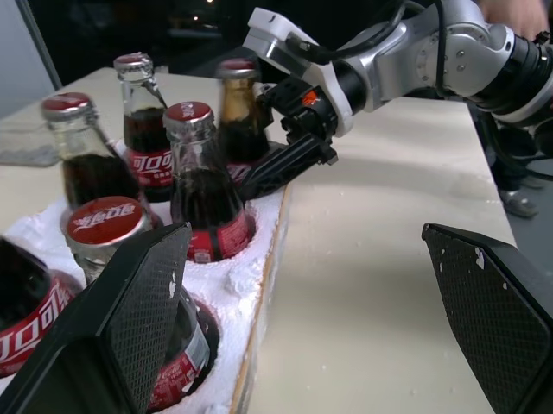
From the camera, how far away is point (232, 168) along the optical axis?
10.89 inches

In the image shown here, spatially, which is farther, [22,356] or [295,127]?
[295,127]

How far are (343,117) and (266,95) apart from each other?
64 millimetres

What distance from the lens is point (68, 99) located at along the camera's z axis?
8.09 inches

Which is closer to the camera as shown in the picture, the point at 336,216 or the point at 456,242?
the point at 456,242

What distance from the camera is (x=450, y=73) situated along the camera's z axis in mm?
275

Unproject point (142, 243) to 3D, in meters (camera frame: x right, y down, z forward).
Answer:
(-0.030, 0.008, 0.077)

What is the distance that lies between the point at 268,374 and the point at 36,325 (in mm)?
158

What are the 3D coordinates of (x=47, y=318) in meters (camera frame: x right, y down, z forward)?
(-0.119, 0.058, 0.176)

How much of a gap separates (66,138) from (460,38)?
286 mm

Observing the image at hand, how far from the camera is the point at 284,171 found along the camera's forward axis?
26.0 centimetres

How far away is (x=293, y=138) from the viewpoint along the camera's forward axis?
0.284 meters

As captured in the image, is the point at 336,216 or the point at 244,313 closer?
the point at 244,313

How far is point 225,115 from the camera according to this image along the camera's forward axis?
0.870 feet

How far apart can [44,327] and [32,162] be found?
408 millimetres

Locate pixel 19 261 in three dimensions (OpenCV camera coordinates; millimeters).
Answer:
(-129, 27, 170)

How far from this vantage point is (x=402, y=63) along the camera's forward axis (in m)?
0.282

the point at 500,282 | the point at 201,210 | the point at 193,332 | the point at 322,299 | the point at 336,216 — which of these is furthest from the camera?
the point at 336,216

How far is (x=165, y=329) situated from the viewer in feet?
0.260

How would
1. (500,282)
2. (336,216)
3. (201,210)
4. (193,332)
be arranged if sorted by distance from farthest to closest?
(336,216) > (201,210) > (193,332) > (500,282)

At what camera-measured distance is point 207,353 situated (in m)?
0.182

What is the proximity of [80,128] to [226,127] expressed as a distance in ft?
0.332

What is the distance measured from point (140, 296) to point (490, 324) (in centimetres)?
7.3
